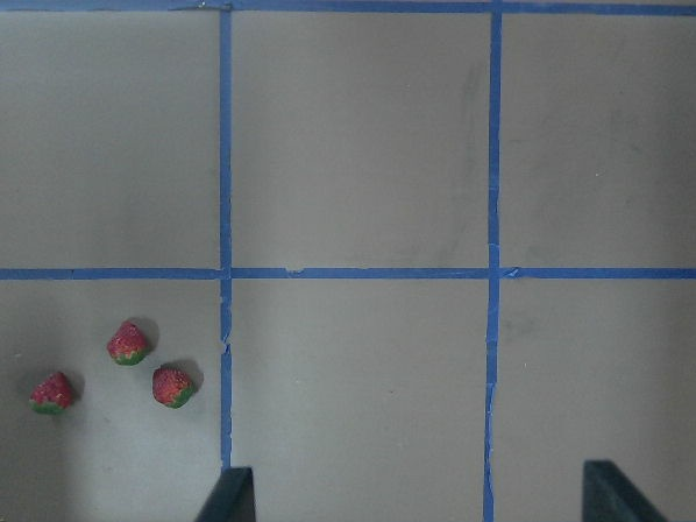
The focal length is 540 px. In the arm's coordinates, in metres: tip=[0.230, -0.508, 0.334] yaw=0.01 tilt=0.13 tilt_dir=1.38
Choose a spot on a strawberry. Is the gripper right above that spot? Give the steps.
Strawberry: at (128, 346)
Where the gripper would land: (383, 352)
Gap right in the picture ≈ -0.217 m
Gap up in the picture ≈ 0.013 m
Picture right, in the arm's axes = (cos(yaw), sin(yaw)) = (cos(0.01), sin(0.01)) = (1.000, 0.010)
Picture up, in the arm's axes = (-sin(yaw), cos(yaw)) = (-0.010, 1.000)
Move = gap right × picture right + gap up × picture up = -0.217 × (1.000, 0.010) + 0.013 × (-0.010, 1.000) = (-0.217, 0.011) m
Goal = tip + move = (0.230, -0.508) + (-0.217, 0.011) = (0.013, -0.497) m
Length of the move = √((-0.217)² + 0.011²) = 0.217 m
Lined up (within 0.02 m)? 0.217 ≥ 0.02, so no
